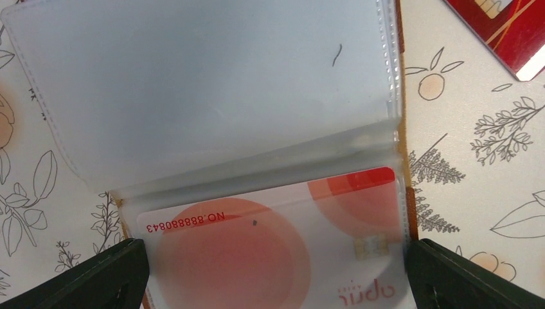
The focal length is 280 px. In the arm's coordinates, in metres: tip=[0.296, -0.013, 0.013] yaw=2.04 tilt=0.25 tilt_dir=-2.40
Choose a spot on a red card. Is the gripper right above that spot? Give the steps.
Red card: pixel (506, 22)
Going straight down, the gripper lands at: (279, 254)
Gap right in the image ≈ 0.067 m
Gap up in the image ≈ 0.073 m
Image right, in the arm's axes = (cos(yaw), sin(yaw)) = (cos(2.04), sin(2.04)) = (-0.452, 0.892)
Image up, in the arm's axes = (-sin(yaw), cos(yaw)) = (-0.892, -0.452)
Move = gap right × image right + gap up × image up = 0.067 × (-0.452, 0.892) + 0.073 × (-0.892, -0.452) = (-0.095, 0.027) m
Target = tip + move = (0.296, -0.013) + (-0.095, 0.027) = (0.201, 0.014) m
Distance to move = √((-0.095)² + 0.027²) = 0.099 m
Lined up (within 0.02 m)? 0.099 ≥ 0.02, so no
